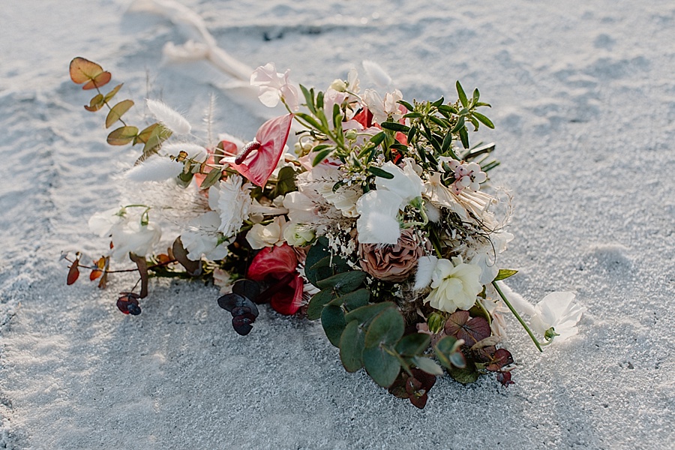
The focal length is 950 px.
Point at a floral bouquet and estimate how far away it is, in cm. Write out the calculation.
Location: (334, 226)
Edge pixels: (87, 106), (582, 309)
Span in the image = √((582 - 87)² + (309 - 106)²) = 535 px
Real span ≈ 52.0 cm
Distance from the camera = focal length · real span / span in the image = 950 · 52.0 / 535 = 92.3 cm
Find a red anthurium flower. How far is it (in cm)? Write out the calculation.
Location: (264, 151)
Edge pixels: (247, 177), (288, 114)
Span in the image = √((288 - 247)² + (177 - 114)²) = 75 px
Real span ≈ 7.3 cm
Distance from the camera = focal length · real span / span in the image = 950 · 7.3 / 75 = 92.5 cm
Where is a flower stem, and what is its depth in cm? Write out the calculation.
Location: (517, 316)
Edge pixels: (493, 281), (542, 351)
Span in the image = √((542 - 493)² + (351 - 281)²) = 85 px
Real span ≈ 8.4 cm
Distance from the camera = focal length · real span / span in the image = 950 · 8.4 / 85 = 93.9 cm
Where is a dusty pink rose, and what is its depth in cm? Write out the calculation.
Location: (391, 258)
Edge pixels: (361, 265), (424, 249)
Span in the image = √((424 - 361)² + (265 - 249)²) = 65 px
Real span ≈ 6.0 cm
Distance from the camera = focal length · real span / span in the image = 950 · 6.0 / 65 = 87.7 cm
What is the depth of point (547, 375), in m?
0.957
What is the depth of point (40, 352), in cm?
101.3
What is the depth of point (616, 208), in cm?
117.1
